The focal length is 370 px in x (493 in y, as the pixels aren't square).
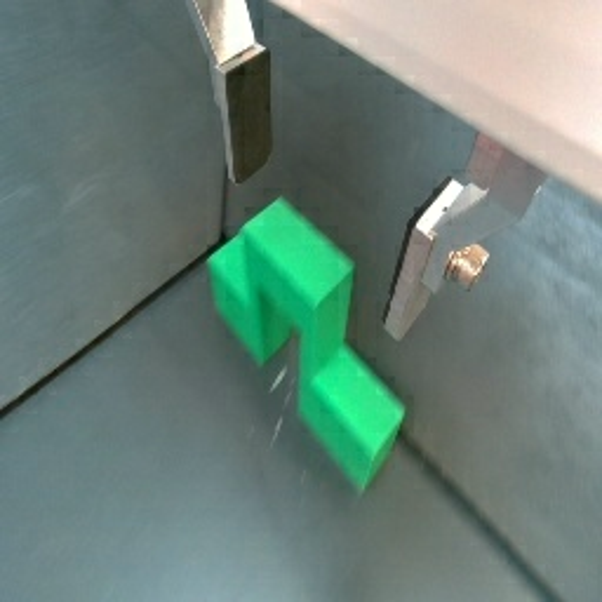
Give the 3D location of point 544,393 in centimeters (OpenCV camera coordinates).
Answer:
(14.6, 3.9, 21.2)

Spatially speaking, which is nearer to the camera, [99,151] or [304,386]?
[304,386]

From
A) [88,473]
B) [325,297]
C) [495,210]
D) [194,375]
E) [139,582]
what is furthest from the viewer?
[194,375]

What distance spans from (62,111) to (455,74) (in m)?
0.300

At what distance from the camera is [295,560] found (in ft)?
0.723

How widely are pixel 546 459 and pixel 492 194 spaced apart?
7.03 inches

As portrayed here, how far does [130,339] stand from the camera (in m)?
0.297

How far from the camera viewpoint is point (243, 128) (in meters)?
0.153

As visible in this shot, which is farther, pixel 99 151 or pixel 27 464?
pixel 99 151

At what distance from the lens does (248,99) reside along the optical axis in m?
0.147

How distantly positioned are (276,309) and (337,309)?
6.9 centimetres

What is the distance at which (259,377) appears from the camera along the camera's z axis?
282 millimetres

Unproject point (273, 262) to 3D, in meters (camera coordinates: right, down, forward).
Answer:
(-0.011, -0.017, 0.202)

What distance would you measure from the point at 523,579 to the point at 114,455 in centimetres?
26.5

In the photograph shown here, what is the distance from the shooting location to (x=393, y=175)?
266 mm

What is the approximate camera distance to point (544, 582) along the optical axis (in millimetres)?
208

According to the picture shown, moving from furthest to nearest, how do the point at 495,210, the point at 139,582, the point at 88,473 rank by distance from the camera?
the point at 88,473
the point at 139,582
the point at 495,210

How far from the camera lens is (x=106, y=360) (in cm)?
28.7

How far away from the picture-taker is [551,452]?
0.684 ft

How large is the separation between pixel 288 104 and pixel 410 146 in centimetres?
11.2

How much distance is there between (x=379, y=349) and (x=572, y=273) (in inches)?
4.66

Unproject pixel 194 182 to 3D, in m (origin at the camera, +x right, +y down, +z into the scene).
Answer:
(-0.089, -0.081, 0.328)
